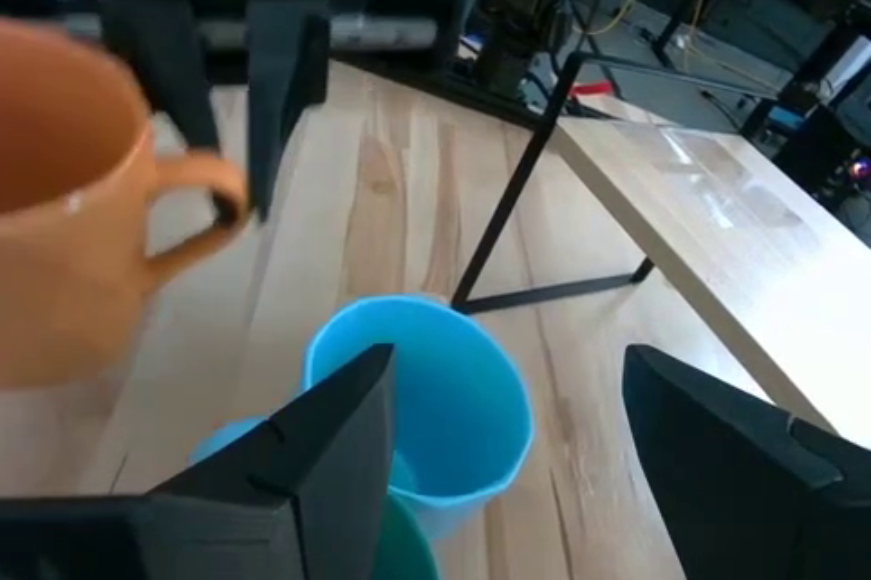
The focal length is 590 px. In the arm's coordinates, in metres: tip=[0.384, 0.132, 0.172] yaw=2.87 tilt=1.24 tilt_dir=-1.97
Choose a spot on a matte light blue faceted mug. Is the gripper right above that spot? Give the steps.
Matte light blue faceted mug: pixel (463, 416)
Where the gripper would land: (385, 566)
Offset right in the image ≈ 0.033 m
Offset up in the image ≈ 0.077 m
Image right, in the arm's axes = (cos(yaw), sin(yaw)) = (cos(2.87), sin(2.87)) = (-0.963, 0.268)
Image up, in the arm's axes = (-sin(yaw), cos(yaw)) = (-0.268, -0.963)
Move = offset right × image right + offset up × image up = 0.033 × (-0.963, 0.268) + 0.077 × (-0.268, -0.963) = (-0.052, -0.065) m
Target = tip + move = (0.384, 0.132) + (-0.052, -0.065) = (0.332, 0.067) m
Distance to move = √((-0.052)² + (-0.065)²) = 0.083 m
Lined up (within 0.02 m)? 0.083 ≥ 0.02, so no
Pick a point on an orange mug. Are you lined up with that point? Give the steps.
Orange mug: pixel (33, 177)
Where the gripper would land: (385, 566)
Offset right in the image ≈ -0.143 m
Offset up in the image ≈ 0.101 m
Image right, in the arm's axes = (cos(yaw), sin(yaw)) = (cos(2.87), sin(2.87)) = (-0.963, 0.268)
Image up, in the arm's axes = (-sin(yaw), cos(yaw)) = (-0.268, -0.963)
Move = offset right × image right + offset up × image up = -0.143 × (-0.963, 0.268) + 0.101 × (-0.268, -0.963) = (0.111, -0.136) m
Target = tip + move = (0.384, 0.132) + (0.111, -0.136) = (0.495, -0.004) m
Distance to move = √(0.111² + (-0.136)²) = 0.176 m
Lined up (within 0.02 m)? 0.176 ≥ 0.02, so no
